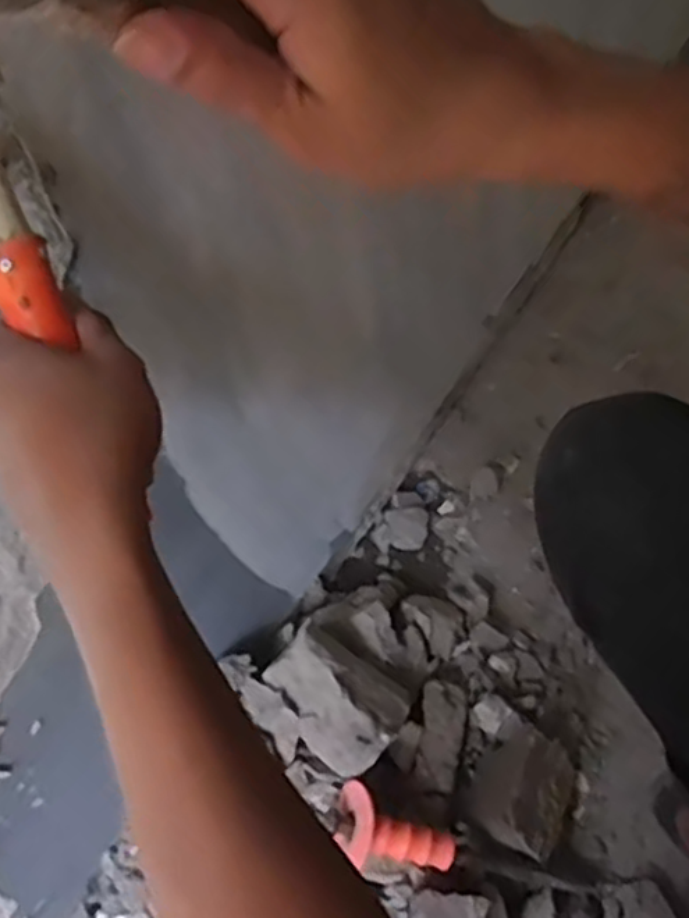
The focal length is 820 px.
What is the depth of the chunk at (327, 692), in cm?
75.2
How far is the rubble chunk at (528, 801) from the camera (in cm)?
76.2
